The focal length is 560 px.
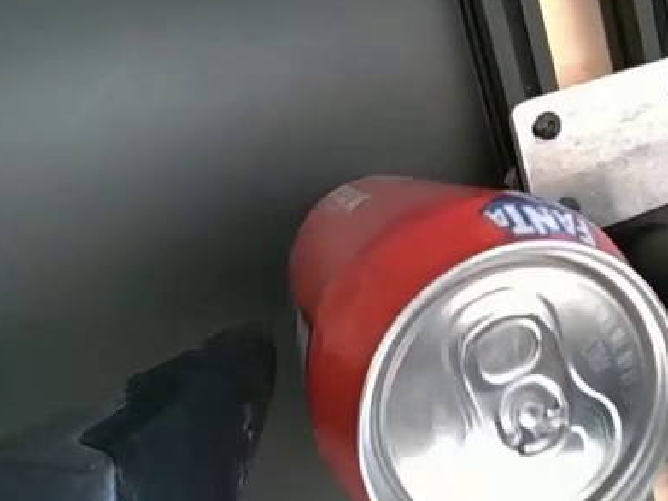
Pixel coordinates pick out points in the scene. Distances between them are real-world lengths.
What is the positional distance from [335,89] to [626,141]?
0.10 m

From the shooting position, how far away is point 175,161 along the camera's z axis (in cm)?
19.5

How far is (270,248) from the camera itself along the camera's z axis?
20.2 cm

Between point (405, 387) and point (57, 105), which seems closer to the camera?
point (405, 387)

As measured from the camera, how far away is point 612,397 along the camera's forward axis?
8.1 cm

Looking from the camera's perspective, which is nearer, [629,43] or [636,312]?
[636,312]

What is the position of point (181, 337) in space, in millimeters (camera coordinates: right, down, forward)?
(-53, 31, 205)

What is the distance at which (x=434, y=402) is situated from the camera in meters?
0.08

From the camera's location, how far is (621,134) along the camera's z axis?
0.17m

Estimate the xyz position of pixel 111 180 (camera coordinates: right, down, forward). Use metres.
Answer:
(-0.073, -0.023, 0.195)

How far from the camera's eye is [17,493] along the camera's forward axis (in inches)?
1.94

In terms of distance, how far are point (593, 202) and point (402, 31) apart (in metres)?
0.09

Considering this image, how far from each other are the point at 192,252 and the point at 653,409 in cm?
15.7

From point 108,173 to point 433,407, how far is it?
0.15m

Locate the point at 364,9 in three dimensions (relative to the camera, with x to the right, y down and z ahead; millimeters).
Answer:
(11, -84, 191)

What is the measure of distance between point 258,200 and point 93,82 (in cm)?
6.4

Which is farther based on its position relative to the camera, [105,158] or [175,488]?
[105,158]

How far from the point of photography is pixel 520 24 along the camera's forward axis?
179 millimetres

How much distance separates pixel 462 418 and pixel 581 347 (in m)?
0.02

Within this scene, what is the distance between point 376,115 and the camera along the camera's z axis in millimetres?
197

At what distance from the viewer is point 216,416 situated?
8.2 cm
